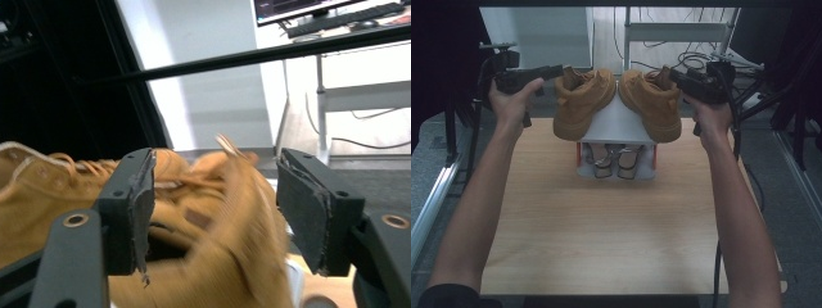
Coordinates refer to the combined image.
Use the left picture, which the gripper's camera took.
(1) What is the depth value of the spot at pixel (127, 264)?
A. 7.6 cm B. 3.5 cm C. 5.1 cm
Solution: A
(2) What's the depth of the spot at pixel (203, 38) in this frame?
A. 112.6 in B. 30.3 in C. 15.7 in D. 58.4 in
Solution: D
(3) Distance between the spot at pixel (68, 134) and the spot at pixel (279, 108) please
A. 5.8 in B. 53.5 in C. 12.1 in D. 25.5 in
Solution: B
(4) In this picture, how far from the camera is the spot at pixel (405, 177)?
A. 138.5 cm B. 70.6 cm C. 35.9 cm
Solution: A
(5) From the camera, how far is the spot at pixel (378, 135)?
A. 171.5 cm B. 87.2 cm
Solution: A
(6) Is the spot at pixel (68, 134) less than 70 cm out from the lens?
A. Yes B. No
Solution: B
